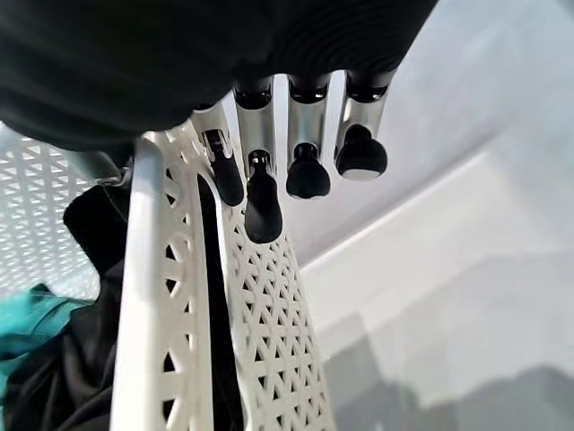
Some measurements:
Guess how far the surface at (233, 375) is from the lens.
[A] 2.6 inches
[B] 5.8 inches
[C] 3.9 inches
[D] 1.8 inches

C

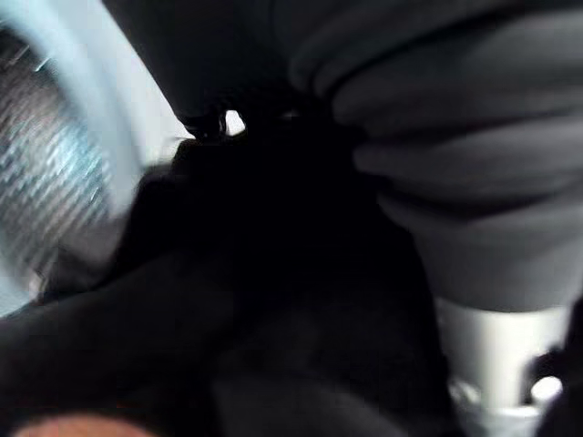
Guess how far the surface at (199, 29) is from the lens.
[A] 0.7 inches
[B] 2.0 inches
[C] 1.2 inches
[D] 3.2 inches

D

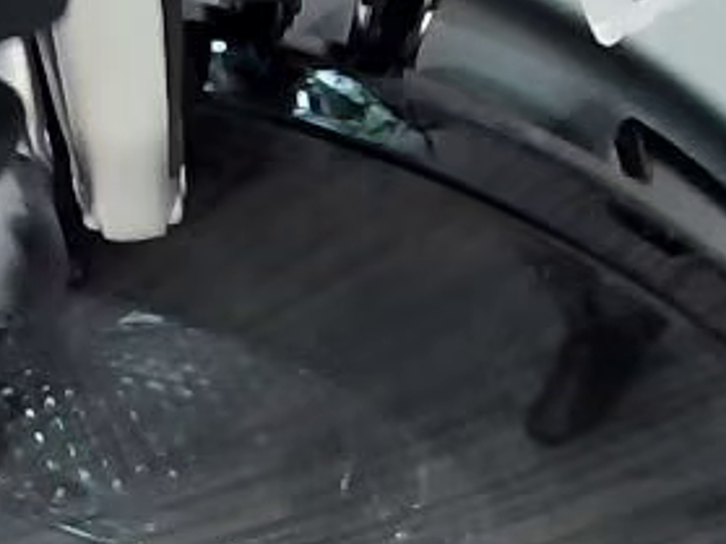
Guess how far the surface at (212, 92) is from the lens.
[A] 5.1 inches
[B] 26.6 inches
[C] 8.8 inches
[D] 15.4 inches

A

